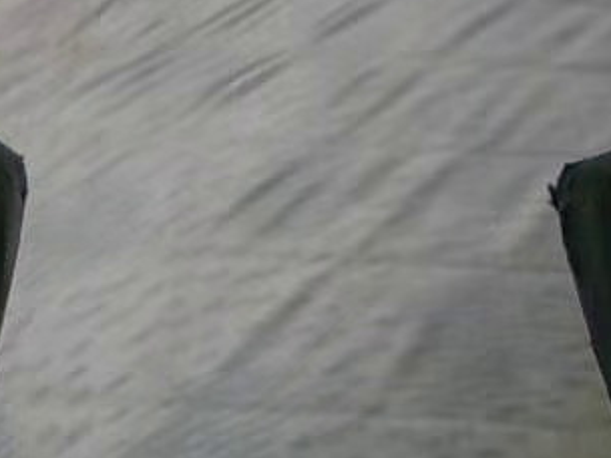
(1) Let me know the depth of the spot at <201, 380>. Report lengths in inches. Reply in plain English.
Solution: The spot at <201, 380> appears at a camera distance of 18.6 inches.
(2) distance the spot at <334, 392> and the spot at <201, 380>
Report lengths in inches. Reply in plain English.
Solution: The distance from the spot at <334, 392> to the spot at <201, 380> is 2.9 inches.
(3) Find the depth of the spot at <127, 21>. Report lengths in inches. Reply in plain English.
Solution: The distance between the lens and the spot at <127, 21> is 25.9 inches.
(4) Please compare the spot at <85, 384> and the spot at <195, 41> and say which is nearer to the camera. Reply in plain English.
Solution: Looking at the spot at <85, 384> and the spot at <195, 41>, the camera sits closer to the spot at <85, 384>.
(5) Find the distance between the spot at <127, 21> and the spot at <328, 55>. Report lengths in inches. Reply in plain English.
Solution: The actual distance between the spot at <127, 21> and the spot at <328, 55> is close to 6.6 inches.
